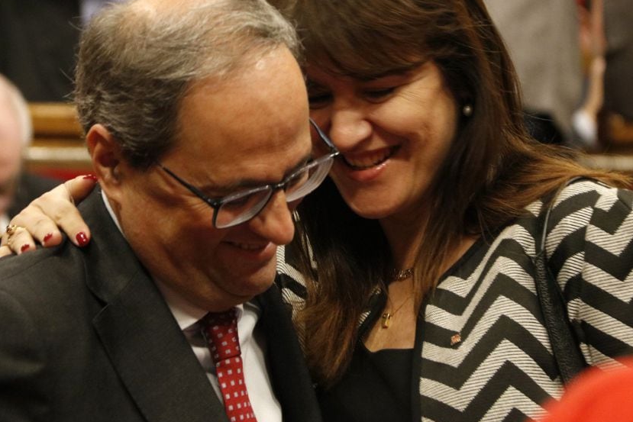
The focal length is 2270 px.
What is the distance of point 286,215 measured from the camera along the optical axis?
312 centimetres

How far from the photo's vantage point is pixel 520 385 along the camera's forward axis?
127 inches

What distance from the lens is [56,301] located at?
2.87 metres

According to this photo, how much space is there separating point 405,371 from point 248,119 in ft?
2.34

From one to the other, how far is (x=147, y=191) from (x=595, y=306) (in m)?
0.64

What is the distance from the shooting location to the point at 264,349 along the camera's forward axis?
3.50m

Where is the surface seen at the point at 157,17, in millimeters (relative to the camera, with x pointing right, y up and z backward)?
(-204, 250, -2919)

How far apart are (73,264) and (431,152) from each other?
77 centimetres

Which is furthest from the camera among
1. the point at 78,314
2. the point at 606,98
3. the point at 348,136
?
the point at 606,98

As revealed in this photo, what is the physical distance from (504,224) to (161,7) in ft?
2.53

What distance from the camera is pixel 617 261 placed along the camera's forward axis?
3.14 m

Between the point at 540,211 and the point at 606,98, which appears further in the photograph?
the point at 606,98

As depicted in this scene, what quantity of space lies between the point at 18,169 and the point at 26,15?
0.88 meters

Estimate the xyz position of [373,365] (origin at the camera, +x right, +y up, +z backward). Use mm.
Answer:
(90, -244, -3563)

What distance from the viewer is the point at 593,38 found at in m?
9.71

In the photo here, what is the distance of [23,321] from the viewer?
2725 mm

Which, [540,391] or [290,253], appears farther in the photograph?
[290,253]

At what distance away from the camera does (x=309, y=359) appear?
3629 mm

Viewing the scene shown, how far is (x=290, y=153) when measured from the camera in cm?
304

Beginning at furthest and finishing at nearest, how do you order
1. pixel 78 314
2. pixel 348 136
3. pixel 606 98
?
pixel 606 98
pixel 348 136
pixel 78 314

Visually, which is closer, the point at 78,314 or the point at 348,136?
the point at 78,314

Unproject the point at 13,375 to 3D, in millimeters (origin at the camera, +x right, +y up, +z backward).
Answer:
(-353, -192, -2635)

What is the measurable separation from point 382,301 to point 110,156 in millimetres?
787
